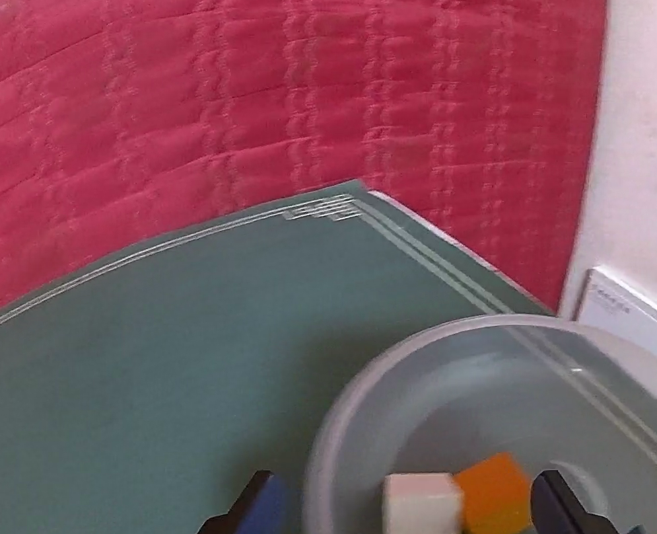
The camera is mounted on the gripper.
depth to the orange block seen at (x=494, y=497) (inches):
5.0
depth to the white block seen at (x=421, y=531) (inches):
5.0
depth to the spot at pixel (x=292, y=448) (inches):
7.7
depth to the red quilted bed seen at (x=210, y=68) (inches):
16.0
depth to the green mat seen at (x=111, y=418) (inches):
8.9
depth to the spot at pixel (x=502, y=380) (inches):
8.3
